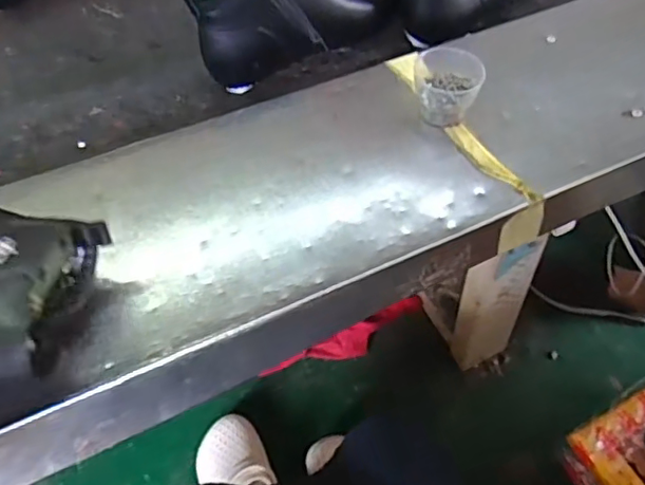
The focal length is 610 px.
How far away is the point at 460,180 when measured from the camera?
522 millimetres

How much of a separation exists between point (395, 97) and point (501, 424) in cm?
80.8

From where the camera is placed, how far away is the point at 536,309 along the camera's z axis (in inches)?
48.65

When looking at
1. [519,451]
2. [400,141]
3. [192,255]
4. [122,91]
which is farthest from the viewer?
[519,451]

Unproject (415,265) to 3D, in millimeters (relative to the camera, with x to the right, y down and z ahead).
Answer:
(75, 18, 493)

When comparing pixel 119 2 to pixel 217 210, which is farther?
pixel 119 2

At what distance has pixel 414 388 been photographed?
3.926 feet

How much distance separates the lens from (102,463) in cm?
114.0

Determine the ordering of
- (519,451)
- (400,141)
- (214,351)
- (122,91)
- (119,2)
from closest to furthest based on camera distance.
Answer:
(214,351), (400,141), (122,91), (119,2), (519,451)

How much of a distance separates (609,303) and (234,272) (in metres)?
1.00

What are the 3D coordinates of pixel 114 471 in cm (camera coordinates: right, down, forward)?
(-36.3, 40.0, 112.9)

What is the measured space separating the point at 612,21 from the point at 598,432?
1.451 ft

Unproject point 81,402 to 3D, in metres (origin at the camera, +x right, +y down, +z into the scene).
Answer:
(-0.163, 0.108, 0.436)

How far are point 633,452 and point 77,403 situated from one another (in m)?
0.53

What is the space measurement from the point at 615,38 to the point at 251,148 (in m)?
0.41

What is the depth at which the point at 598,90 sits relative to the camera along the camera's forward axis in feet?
1.95

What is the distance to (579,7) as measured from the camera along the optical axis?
64.7cm

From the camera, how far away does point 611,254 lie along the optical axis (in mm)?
1065

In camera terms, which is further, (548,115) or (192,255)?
(548,115)

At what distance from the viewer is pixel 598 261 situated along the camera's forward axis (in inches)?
47.14

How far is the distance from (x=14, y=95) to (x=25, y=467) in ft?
1.40

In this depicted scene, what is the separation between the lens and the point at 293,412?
119.4 cm

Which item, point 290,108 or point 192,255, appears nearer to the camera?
point 192,255
